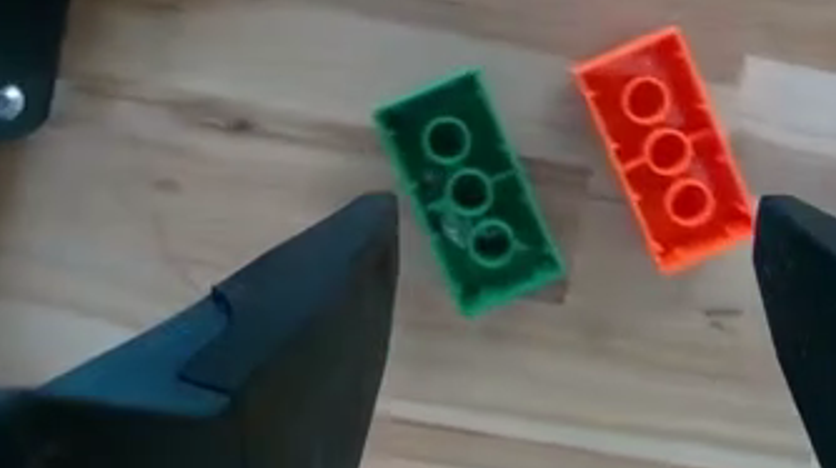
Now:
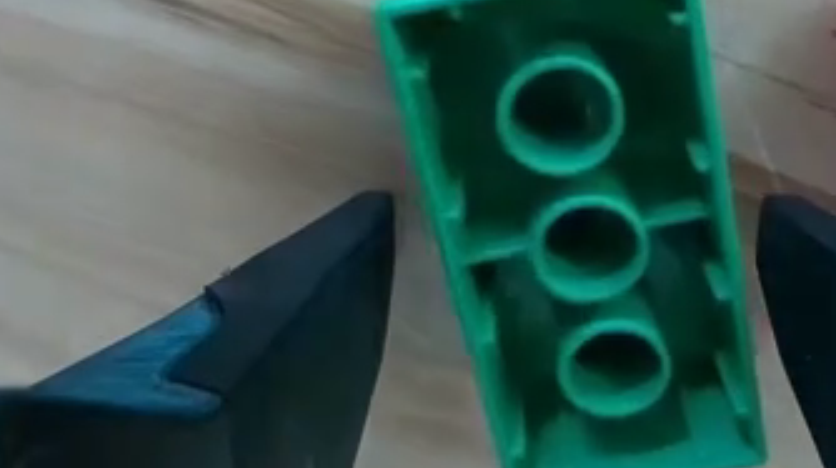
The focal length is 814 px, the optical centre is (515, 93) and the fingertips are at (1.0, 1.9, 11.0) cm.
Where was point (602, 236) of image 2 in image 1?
[473, 188]
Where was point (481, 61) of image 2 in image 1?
[414, 126]
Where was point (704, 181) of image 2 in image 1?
[503, 157]
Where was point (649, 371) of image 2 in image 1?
[506, 247]
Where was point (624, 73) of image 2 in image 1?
[468, 124]
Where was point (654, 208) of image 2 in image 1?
[493, 174]
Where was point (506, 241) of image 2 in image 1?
[438, 200]
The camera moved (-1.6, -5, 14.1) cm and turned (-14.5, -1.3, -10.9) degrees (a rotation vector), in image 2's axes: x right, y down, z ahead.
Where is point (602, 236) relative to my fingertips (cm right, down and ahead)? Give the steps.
In image 1: (473, 188)
Lens distortion: small
Corrected for the turn = (473, 188) rotated by (14.5, 1.3, 10.9) degrees = (494, -26)
Disparity in y = -26 - 236 = -262 px
Pixels from centre = -26 - 93 = -119 px
Depth = (focal length × move down - pixels from centre × move ahead) / disparity = (814 × (-5) - (-119) × 14.1) / (-262) = (-4070 - (-1677.9)) / (-262) = -2392.1 / (-262) = 9.1 cm
Right of the camera = (x - centre x) × depth / focal length = (602 - 515) × 9.1 / 814 = 1.0 cm
Down from the camera = (y - centre y) × depth / focal length = (236 - 93) × 9.1 / 814 = 1.6 cm
From the fingertips = (right, down, depth) - fingertips = (1.0, 1.6, 9.1) - (1.0, 1.9, 11.0) = (0.0, -0.3, -1.9) cm
If I closed now, would that point be between the fingertips? yes
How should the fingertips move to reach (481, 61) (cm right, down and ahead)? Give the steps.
In image 1: (414, 126)
Lens distortion: small
Corrected for the turn = (414, 126) rotated by (14.5, 1.3, 10.9) degrees = (446, -100)
Disparity in y = -100 - 61 = -161 px
Pixels from centre = -100 - 93 = -193 px
Depth = (focal length × move down - pixels from centre × move ahead) / disparity = (814 × (-5) - (-193) × 14.1) / (-161) = (-4070 - (-2721.3)) / (-161) = -1348.7 / (-161) = 8.4 cm
Right of the camera = (x - centre x) × depth / focal length = (481 - 515) × 8.4 / 814 = -0.4 cm
Down from the camera = (y - centre y) × depth / focal length = (61 - 93) × 8.4 / 814 = -0.3 cm
From the fingertips = (right, down, depth) - fingertips = (-0.4, -0.3, 8.4) - (1.0, 1.9, 11.0) = (-1.4, -2.2, -2.6) cm
If I closed now, would that point be between the fingertips? no
